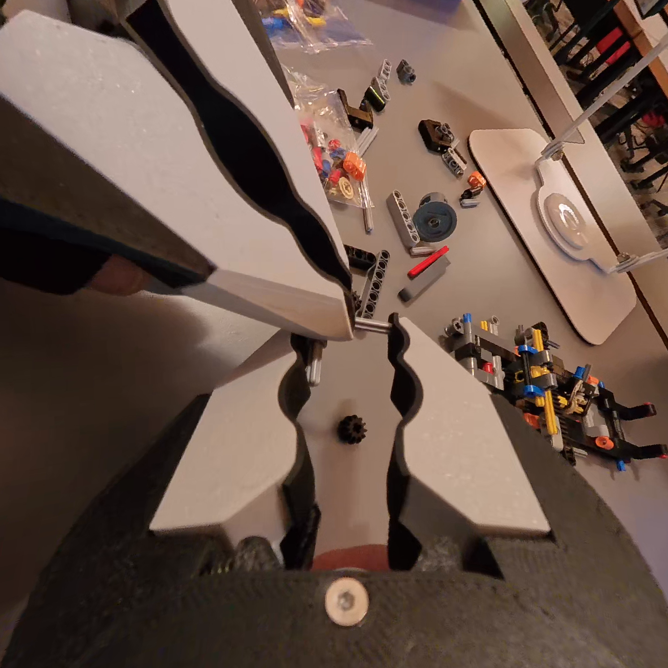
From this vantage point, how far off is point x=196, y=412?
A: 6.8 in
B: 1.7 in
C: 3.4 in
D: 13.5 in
C
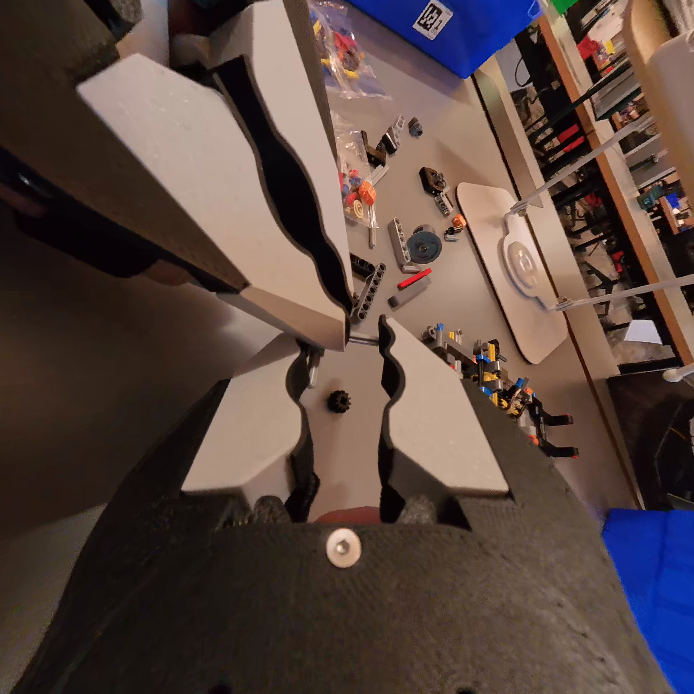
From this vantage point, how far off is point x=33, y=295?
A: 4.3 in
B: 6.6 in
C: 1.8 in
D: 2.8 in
A
